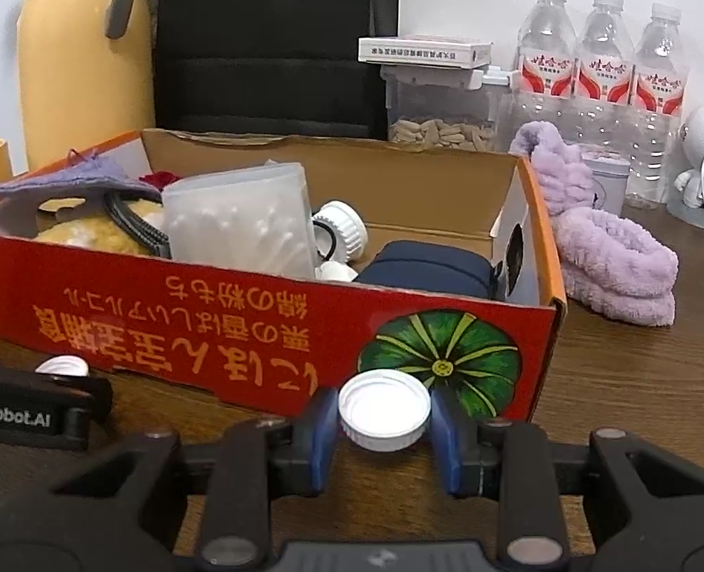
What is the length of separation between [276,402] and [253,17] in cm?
41.4

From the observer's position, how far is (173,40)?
1.646 ft

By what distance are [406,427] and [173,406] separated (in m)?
0.12

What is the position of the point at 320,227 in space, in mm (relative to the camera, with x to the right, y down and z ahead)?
(-20, -37, 330)

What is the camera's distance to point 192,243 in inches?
8.56

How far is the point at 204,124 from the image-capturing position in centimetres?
53.1

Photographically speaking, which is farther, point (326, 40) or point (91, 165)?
point (326, 40)

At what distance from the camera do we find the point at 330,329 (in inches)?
7.32

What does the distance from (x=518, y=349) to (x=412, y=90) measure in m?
0.33

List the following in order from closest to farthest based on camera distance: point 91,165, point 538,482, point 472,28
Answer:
1. point 538,482
2. point 91,165
3. point 472,28

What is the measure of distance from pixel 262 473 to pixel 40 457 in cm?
16.4

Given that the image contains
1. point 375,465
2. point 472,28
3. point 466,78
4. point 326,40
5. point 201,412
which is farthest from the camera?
point 472,28

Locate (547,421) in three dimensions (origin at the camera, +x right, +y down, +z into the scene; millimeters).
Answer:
(86, 61, 215)

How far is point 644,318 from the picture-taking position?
10.90 inches

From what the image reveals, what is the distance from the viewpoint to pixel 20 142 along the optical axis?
30.44 inches

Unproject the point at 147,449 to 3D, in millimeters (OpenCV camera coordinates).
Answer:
(-36, 29, 83)

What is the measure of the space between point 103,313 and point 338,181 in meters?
0.23

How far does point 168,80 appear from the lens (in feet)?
1.71

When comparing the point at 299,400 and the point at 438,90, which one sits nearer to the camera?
the point at 299,400

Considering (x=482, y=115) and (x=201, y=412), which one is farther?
(x=482, y=115)

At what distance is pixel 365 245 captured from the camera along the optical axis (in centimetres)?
35.4

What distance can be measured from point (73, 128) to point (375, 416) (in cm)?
40.3

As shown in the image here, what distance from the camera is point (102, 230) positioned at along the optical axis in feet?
0.85
